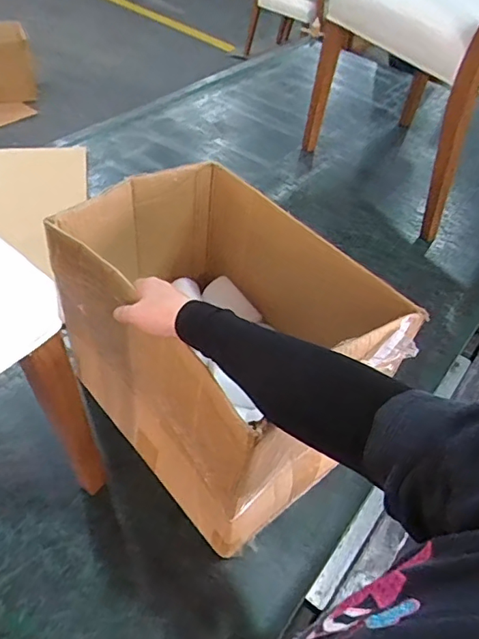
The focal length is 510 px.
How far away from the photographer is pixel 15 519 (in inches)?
30.16

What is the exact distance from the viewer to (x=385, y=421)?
41.0 centimetres

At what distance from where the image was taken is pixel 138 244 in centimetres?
90.0

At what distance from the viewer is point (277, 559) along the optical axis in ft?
2.485

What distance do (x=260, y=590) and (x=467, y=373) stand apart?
598 mm

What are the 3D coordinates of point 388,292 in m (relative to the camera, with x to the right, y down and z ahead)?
(0.193, -0.035, 0.662)

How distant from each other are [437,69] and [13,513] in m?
1.192

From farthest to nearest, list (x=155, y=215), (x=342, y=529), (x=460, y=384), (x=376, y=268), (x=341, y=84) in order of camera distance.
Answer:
(x=341, y=84), (x=376, y=268), (x=460, y=384), (x=155, y=215), (x=342, y=529)

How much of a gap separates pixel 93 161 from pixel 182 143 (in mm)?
285

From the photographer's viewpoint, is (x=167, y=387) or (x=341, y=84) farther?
(x=341, y=84)

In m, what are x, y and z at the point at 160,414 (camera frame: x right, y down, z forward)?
(-0.111, 0.134, 0.719)

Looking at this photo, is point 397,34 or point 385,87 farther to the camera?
point 385,87

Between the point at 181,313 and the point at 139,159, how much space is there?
1075 mm

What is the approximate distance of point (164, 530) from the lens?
775 mm

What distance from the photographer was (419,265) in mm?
1249

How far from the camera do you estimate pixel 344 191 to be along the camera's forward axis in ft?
4.710

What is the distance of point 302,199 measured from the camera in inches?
54.33

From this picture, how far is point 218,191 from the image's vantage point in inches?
33.47

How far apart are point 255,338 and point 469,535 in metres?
0.298

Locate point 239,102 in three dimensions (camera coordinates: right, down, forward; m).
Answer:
(0.001, -0.747, 1.761)

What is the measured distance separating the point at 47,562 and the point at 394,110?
5.431ft

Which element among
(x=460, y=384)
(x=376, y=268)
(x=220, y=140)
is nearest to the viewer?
(x=460, y=384)
